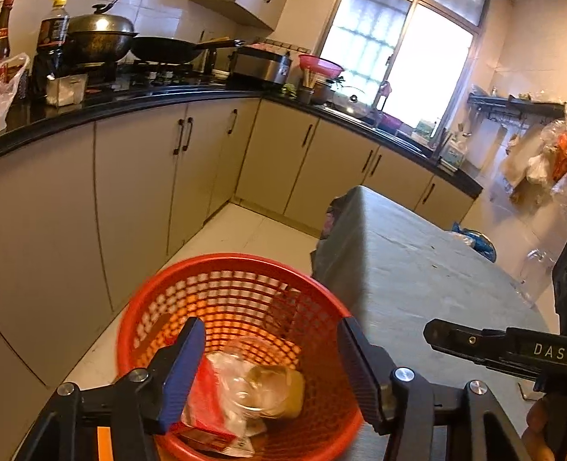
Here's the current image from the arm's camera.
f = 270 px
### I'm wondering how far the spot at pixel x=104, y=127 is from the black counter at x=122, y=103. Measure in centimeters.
7.1 centimetres

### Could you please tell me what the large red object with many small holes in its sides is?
A plastic basket

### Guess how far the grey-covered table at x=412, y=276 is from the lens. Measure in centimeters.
36.0 centimetres

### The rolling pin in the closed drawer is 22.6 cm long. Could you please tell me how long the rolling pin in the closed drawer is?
The rolling pin is 22.6 cm long.

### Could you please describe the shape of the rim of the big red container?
The rim of the red container is round.

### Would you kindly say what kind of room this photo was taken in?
A kitchen

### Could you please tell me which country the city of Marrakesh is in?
Morocco

